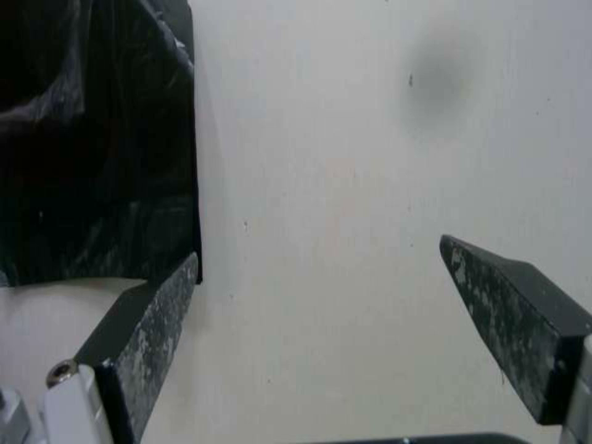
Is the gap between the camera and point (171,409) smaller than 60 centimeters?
Yes.
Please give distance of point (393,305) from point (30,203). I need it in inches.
~19.4 inches.
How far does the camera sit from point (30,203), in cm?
~38.7 centimeters.
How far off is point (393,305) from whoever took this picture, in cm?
~41.2 centimeters.
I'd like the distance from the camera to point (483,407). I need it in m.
~0.427 meters.
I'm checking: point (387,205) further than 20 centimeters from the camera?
Yes.
